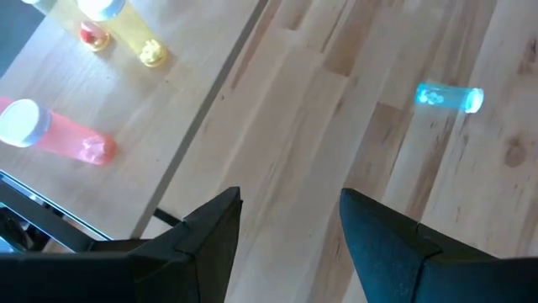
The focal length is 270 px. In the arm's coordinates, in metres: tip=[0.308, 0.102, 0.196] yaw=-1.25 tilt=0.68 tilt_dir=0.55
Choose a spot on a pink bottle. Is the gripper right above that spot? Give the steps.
Pink bottle: at (34, 126)
Where the gripper would land: (313, 227)
Offset right in the image ≈ -0.139 m
Offset up in the image ≈ 0.043 m
Image right, in the arm's axes = (cos(yaw), sin(yaw)) = (cos(-1.25), sin(-1.25)) = (0.315, -0.949)
Image up, in the arm's axes = (-sin(yaw), cos(yaw)) = (0.949, 0.315)
Move = offset right × image right + offset up × image up = -0.139 × (0.315, -0.949) + 0.043 × (0.949, 0.315) = (-0.003, 0.145) m
New position = tip + move = (0.308, 0.102) + (-0.003, 0.145) = (0.305, 0.247) m
Length of the move = √((-0.003)² + 0.145²) = 0.145 m
Lined up (within 0.02 m)? 0.145 ≥ 0.02, so no
